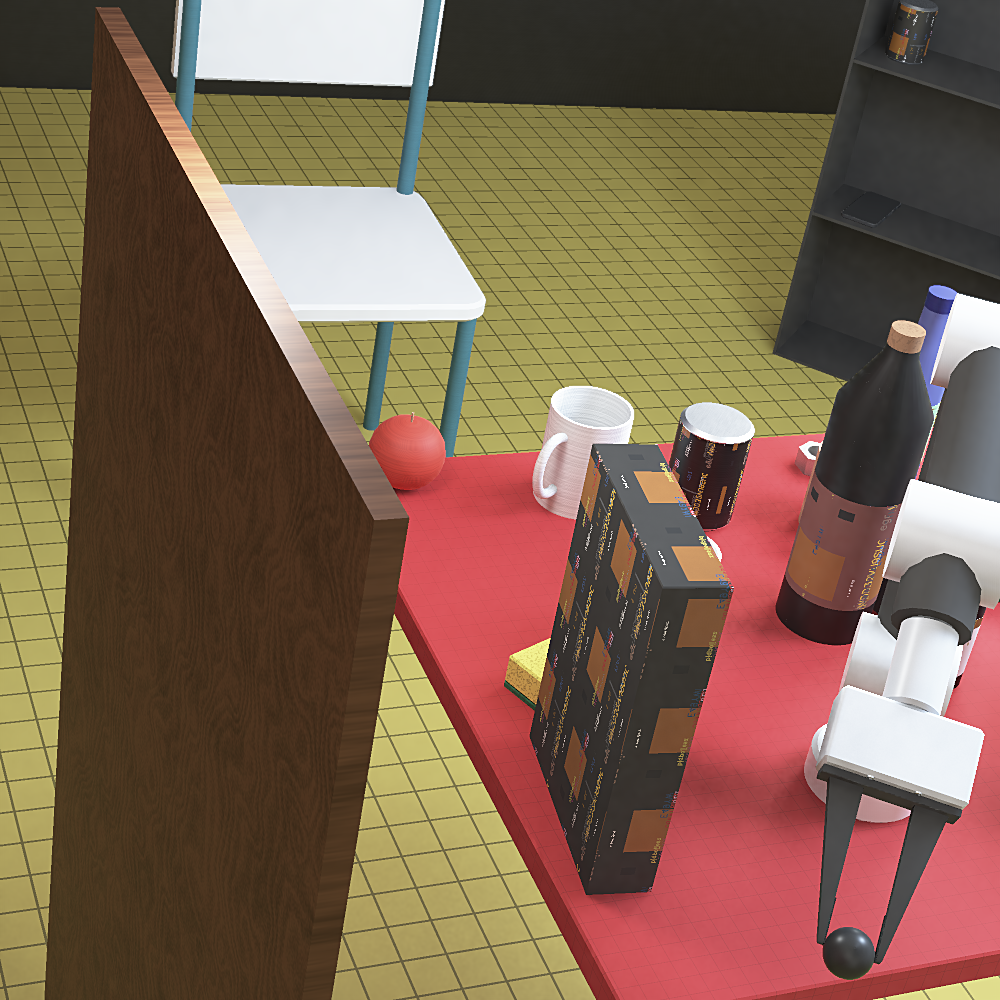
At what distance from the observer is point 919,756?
4.462 ft

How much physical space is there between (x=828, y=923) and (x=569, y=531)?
2.223 feet

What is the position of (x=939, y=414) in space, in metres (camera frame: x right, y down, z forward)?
(0.351, -0.068, 1.583)

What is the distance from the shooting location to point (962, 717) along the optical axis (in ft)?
5.83

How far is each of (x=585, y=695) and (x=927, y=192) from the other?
2.66 m

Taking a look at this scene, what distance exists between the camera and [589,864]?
1.50 m

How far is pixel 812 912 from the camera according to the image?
1532 mm

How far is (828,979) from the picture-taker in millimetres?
1474

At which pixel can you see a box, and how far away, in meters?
[627, 665], 1.421 meters

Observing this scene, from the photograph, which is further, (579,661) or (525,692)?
(525,692)

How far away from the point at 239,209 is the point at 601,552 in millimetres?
1799

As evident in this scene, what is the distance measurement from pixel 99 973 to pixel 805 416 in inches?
88.20

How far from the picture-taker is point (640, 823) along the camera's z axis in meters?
1.48

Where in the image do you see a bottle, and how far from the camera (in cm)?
(857, 492), 175.3 cm

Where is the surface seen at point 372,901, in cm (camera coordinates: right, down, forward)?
(-16.4, 51.6, 254.8)

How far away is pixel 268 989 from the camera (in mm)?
1330

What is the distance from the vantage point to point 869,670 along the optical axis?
1.57 meters

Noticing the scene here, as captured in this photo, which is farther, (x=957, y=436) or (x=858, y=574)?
(x=858, y=574)

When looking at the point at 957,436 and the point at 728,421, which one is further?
the point at 728,421
